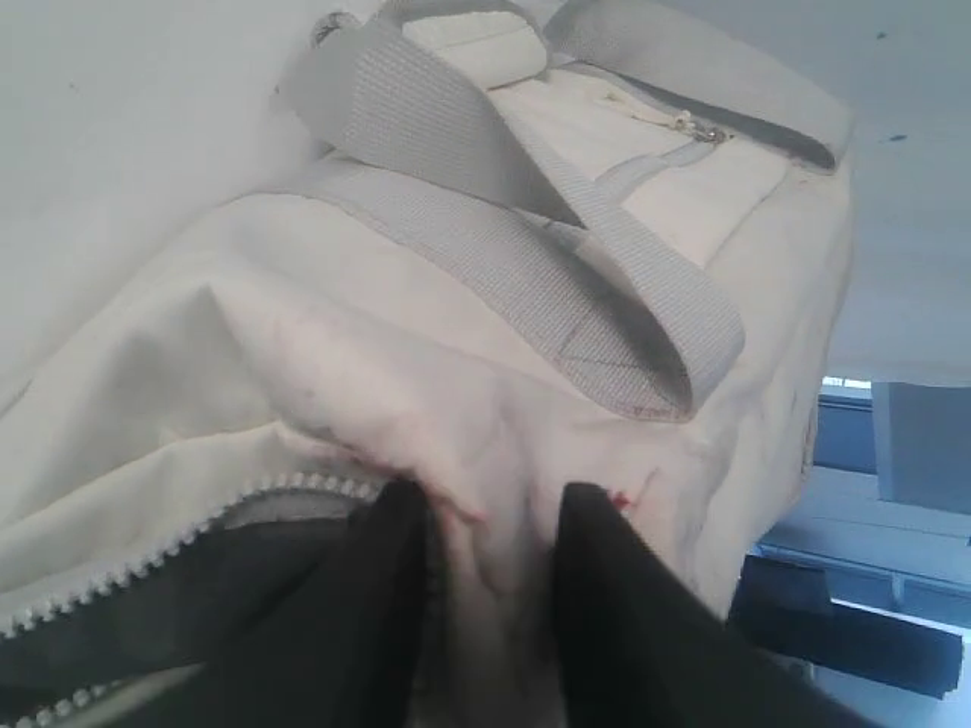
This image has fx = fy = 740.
- I want to know the distance between the gripper fingertips and the zipper at (361, 492).
- 0.9 inches
